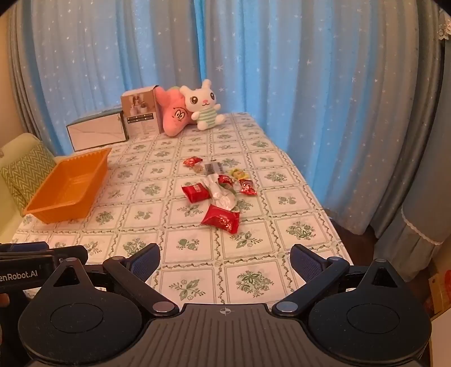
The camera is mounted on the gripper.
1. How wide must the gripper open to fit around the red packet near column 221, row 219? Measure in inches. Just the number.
1.4
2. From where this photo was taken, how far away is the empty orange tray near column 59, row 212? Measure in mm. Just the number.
384
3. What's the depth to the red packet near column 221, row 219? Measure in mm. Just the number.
373
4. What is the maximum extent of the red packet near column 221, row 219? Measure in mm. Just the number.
63
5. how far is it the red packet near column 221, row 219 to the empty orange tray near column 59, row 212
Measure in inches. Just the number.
15.1
